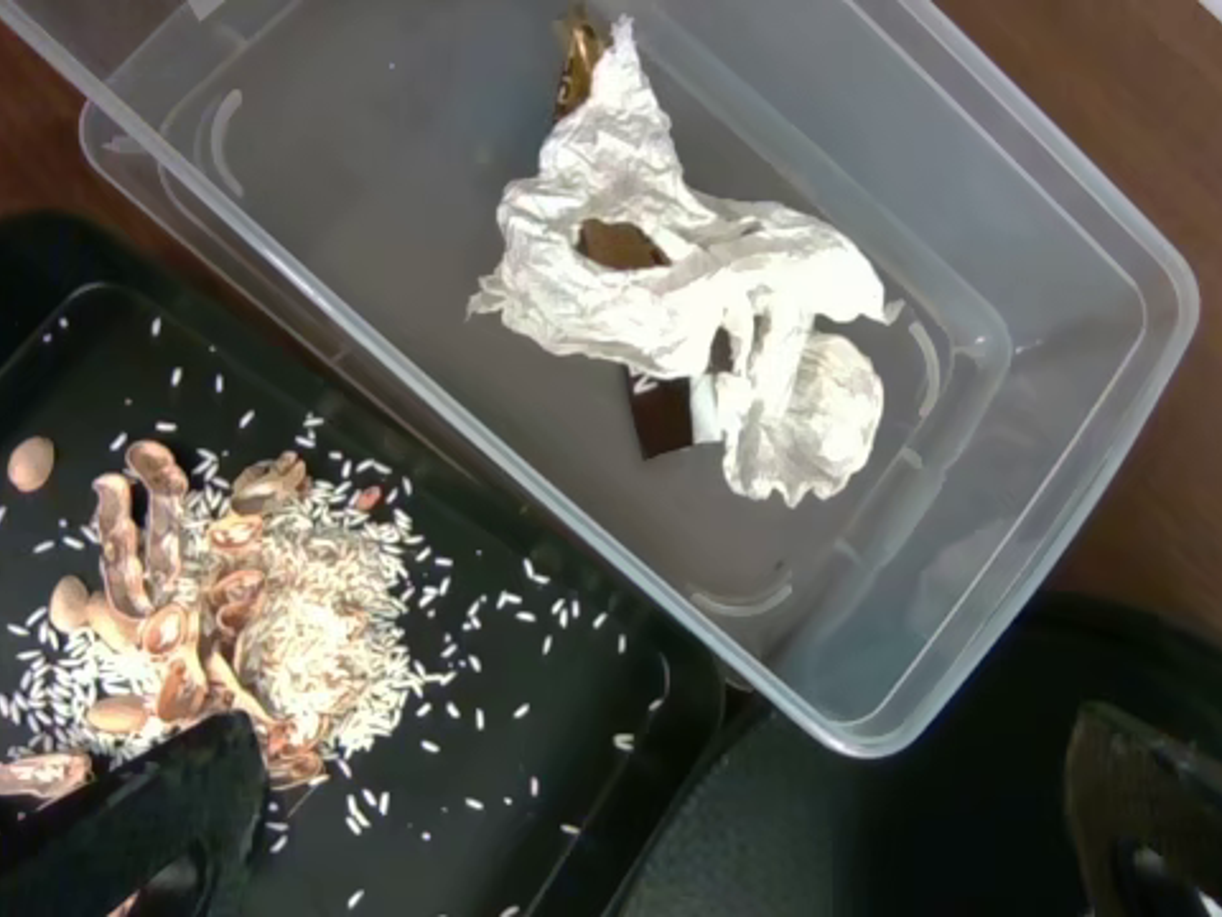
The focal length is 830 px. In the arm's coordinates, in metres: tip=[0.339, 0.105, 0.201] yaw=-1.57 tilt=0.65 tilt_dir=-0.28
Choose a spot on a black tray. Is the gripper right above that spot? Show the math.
Black tray: pixel (21, 355)
Spot straight below the gripper: (546, 644)
Offset right in the picture ≈ -0.177 m
Offset up in the picture ≈ 0.093 m
Picture right, in the arm's axes = (cos(yaw), sin(yaw)) = (cos(-1.57), sin(-1.57)) = (0.001, -1.000)
Picture up, in the arm's axes = (-sin(yaw), cos(yaw)) = (1.000, 0.001)
Move = offset right × picture right + offset up × picture up = -0.177 × (0.001, -1.000) + 0.093 × (1.000, 0.001) = (0.093, 0.177) m
Target = tip + move = (0.339, 0.105) + (0.093, 0.177) = (0.432, 0.282) m
Length of the move = √(0.093² + 0.177²) = 0.200 m
Lined up (within 0.02 m)? 0.200 ≥ 0.02, so no
